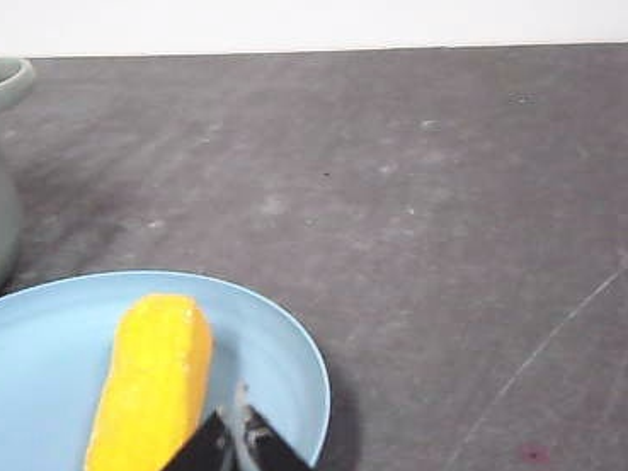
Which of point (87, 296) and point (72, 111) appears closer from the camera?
point (87, 296)

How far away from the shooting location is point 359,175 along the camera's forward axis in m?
0.518

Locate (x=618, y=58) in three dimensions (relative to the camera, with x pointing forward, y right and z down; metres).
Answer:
(0.686, 0.253, -0.147)

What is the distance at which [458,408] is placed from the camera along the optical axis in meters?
0.314

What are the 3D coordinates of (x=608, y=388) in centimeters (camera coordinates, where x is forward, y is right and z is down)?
(32.1, 11.8, 6.2)

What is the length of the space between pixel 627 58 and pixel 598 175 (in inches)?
9.41

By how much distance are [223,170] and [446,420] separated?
0.289m

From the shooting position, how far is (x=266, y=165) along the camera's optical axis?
1.788 ft

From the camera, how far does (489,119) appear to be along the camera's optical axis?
1.923ft

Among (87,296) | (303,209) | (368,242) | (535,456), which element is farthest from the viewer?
(303,209)

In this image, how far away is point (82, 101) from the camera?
2.317 feet

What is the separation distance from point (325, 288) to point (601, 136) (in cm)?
25.1

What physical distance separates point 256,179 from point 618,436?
0.297 metres

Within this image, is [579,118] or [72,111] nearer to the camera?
[579,118]

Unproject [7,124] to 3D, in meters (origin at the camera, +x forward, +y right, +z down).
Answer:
(0.659, -0.269, -0.098)

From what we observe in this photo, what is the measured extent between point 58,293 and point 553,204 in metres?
0.283

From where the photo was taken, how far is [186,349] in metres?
0.297

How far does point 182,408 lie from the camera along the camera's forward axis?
27.4 cm

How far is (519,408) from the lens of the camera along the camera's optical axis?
31.2cm

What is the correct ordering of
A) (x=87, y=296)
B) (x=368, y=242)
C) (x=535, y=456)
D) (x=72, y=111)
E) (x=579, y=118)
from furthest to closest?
(x=72, y=111), (x=579, y=118), (x=368, y=242), (x=87, y=296), (x=535, y=456)

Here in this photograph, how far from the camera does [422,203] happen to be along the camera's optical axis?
0.476 m

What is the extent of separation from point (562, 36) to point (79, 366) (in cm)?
56.8

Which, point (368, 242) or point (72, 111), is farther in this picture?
point (72, 111)
